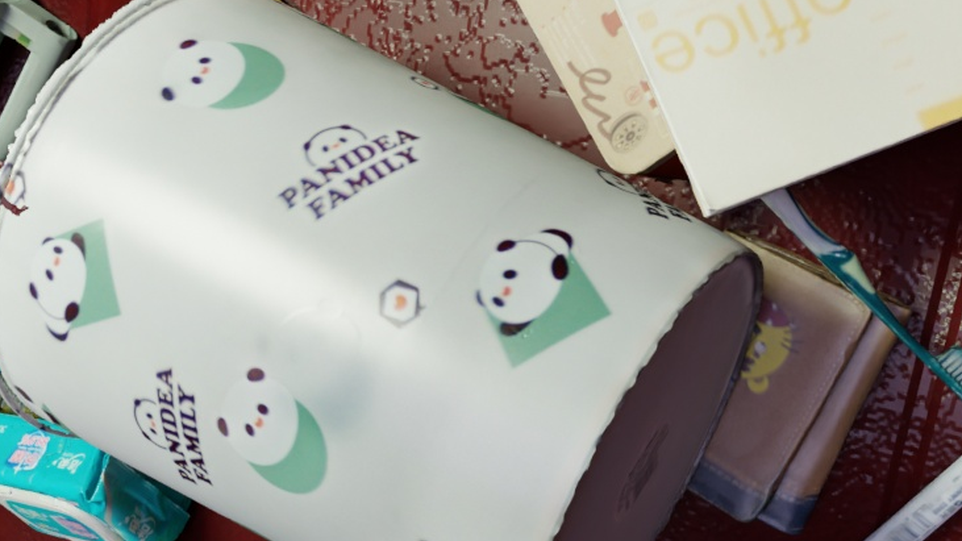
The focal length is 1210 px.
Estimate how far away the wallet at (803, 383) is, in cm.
54.0
